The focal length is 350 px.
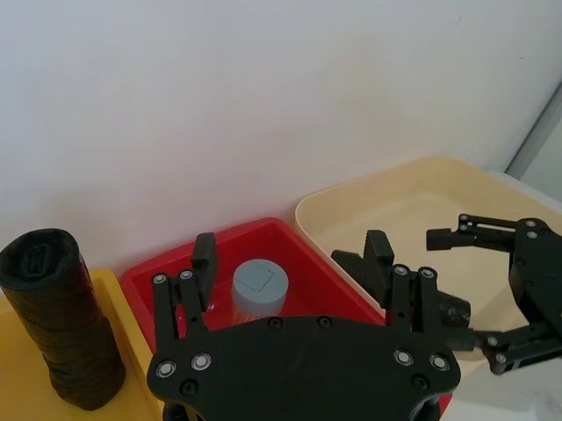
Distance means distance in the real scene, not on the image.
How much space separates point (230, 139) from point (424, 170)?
1.377ft

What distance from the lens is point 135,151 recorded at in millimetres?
267

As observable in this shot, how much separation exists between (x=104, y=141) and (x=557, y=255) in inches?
12.11

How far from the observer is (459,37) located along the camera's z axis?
1.475ft

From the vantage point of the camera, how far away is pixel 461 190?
2.032ft

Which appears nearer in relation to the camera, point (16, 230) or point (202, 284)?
point (202, 284)

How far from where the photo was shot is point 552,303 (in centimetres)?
19.0

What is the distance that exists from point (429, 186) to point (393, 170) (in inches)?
5.60

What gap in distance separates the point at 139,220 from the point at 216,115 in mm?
114

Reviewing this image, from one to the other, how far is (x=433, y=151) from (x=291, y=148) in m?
0.337

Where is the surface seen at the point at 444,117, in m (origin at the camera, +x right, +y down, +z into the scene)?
(0.264, -0.150, 0.552)

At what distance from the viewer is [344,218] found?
521 millimetres

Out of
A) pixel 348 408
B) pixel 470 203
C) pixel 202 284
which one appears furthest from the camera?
pixel 470 203

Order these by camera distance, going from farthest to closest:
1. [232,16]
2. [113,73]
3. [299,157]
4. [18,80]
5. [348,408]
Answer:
[299,157], [232,16], [113,73], [18,80], [348,408]

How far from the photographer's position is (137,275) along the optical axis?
31.2 cm

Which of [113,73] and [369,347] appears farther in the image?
[113,73]

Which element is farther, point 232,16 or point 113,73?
point 232,16

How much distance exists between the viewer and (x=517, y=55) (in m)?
0.576

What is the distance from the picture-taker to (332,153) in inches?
16.93

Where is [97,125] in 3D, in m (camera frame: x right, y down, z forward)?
(-0.127, -0.059, 0.238)

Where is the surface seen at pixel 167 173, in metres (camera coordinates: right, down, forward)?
(-0.097, -0.033, 0.296)

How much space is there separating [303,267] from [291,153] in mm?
127

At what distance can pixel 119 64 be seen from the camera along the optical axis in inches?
8.92
